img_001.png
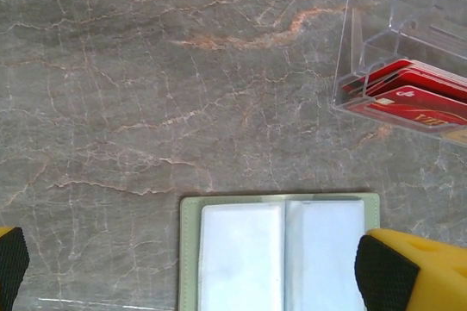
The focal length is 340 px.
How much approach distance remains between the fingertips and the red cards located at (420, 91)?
13.7cm or so.
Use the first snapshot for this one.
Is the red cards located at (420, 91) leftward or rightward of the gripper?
Right, as far as I can tell.
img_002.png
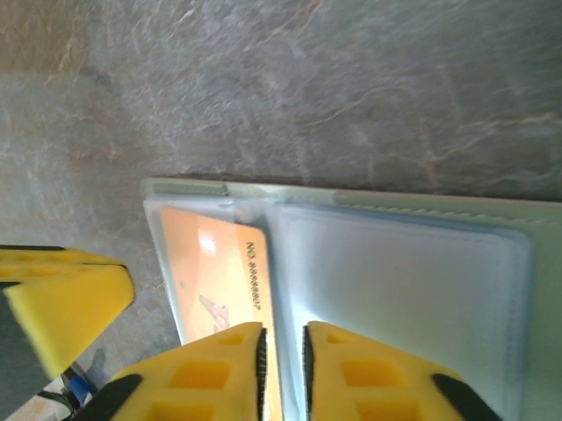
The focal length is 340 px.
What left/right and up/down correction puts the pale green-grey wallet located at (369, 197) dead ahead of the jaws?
Move 2.1cm to the right and 3.6cm up to align with the pale green-grey wallet located at (369, 197).
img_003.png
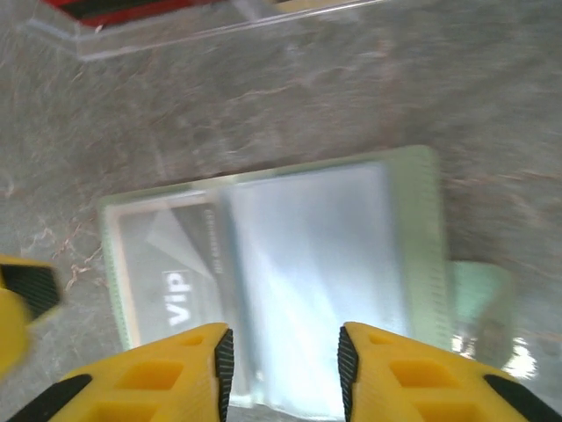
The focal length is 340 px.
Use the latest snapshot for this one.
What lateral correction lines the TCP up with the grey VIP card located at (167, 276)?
My estimate is 5.5cm to the left.
